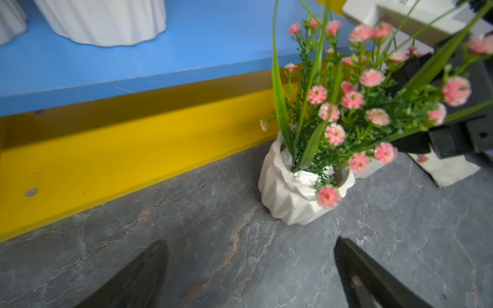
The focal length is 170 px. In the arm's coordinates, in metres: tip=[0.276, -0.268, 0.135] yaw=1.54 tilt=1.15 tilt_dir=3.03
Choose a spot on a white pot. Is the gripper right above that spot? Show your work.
White pot: at (290, 199)
Going straight down, the gripper lands at: (230, 274)
Error right in the picture ~ 0.050 m
Error up in the picture ~ 0.053 m
Picture right, in the arm's axes = (cos(yaw), sin(yaw)) = (cos(1.54), sin(1.54)) = (0.031, 1.000)
Picture up, in the arm's axes = (-sin(yaw), cos(yaw)) = (-1.000, 0.031)
Move = error right * picture right + error up * picture up = 0.050 * (0.031, 1.000) + 0.053 * (-1.000, 0.031) = (-0.051, 0.052) m
Target = tip + move = (0.276, -0.268) + (-0.051, 0.052) = (0.225, -0.216) m
Length of the move = sqrt((-0.051)**2 + 0.052**2) = 0.073 m
Lined up (within 0.02 m)? 0.073 >= 0.02, so no
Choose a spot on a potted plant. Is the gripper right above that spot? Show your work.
Potted plant: at (339, 116)
Going straight down, the gripper lands at: (230, 274)
Error right in the picture ~ 0.051 m
Error up in the picture ~ 0.065 m
Picture right, in the arm's axes = (cos(yaw), sin(yaw)) = (cos(1.54), sin(1.54)) = (0.031, 1.000)
Picture up, in the arm's axes = (-sin(yaw), cos(yaw)) = (-1.000, 0.031)
Move = error right * picture right + error up * picture up = 0.051 * (0.031, 1.000) + 0.065 * (-1.000, 0.031) = (-0.063, 0.053) m
Target = tip + move = (0.276, -0.268) + (-0.063, 0.053) = (0.213, -0.215) m
Length of the move = sqrt((-0.063)**2 + 0.053**2) = 0.082 m
Lined up (within 0.02 m)? 0.082 >= 0.02, so no
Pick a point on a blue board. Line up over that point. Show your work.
Blue board: at (214, 42)
Going straight down, the gripper lands at: (230, 274)
Error right in the picture ~ -0.038 m
Error up in the picture ~ 0.168 m
Picture right, in the arm's axes = (cos(yaw), sin(yaw)) = (cos(1.54), sin(1.54)) = (0.031, 1.000)
Picture up, in the arm's axes = (-sin(yaw), cos(yaw)) = (-1.000, 0.031)
Move = error right * picture right + error up * picture up = -0.038 * (0.031, 1.000) + 0.168 * (-1.000, 0.031) = (-0.169, -0.033) m
Target = tip + move = (0.276, -0.268) + (-0.169, -0.033) = (0.107, -0.301) m
Length of the move = sqrt((-0.169)**2 + (-0.033)**2) = 0.172 m
Lined up before the move (within 0.02 m)? 0.172 >= 0.02, so no
